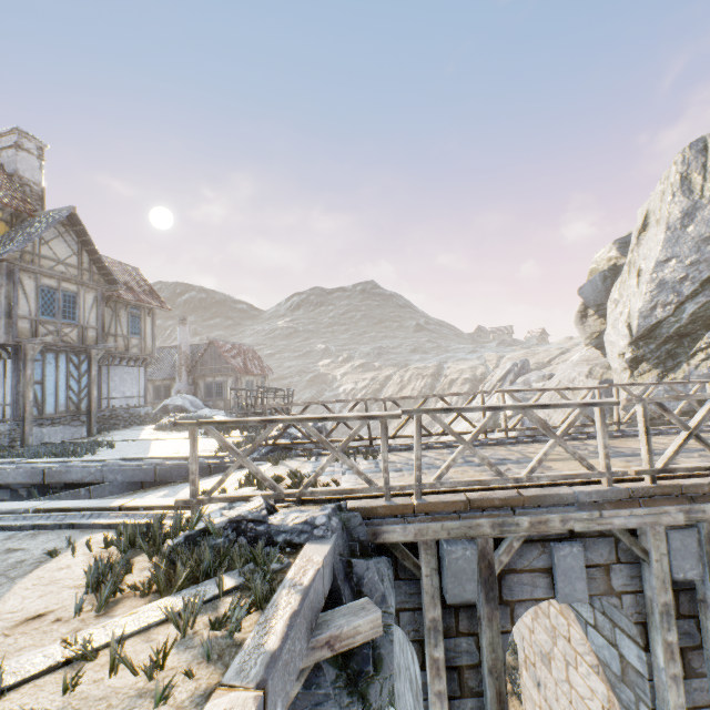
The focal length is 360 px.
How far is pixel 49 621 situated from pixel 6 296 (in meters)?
15.5

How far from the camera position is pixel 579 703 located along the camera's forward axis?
6188 millimetres

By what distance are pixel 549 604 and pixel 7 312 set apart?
19.1 m

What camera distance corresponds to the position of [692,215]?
16.7 m

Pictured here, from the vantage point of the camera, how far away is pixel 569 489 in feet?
15.6

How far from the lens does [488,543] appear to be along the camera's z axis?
4566 millimetres

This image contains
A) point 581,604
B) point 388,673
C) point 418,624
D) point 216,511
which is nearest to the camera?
point 388,673

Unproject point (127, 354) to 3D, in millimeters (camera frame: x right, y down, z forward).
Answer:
(-12593, -31, 19609)

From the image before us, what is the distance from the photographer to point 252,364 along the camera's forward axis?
3244cm

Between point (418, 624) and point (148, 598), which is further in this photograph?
point (418, 624)

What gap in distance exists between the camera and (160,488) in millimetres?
8203

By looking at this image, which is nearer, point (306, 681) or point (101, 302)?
point (306, 681)

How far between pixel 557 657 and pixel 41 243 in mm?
21245

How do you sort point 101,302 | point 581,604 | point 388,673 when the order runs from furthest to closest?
point 101,302 → point 581,604 → point 388,673

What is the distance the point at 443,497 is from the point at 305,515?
1.83 m

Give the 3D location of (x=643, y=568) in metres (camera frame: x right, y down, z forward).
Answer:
(3.87, 2.86, 4.76)

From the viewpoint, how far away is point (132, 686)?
2.16 meters

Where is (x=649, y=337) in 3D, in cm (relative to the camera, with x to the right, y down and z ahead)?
(1530, -89, 1844)

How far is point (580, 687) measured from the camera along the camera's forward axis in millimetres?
6129

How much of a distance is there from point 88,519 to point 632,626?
7.68 m

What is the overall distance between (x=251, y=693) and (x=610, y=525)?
473 centimetres

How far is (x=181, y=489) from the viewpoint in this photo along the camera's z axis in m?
7.47

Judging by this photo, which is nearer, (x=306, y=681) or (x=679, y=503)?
(x=306, y=681)
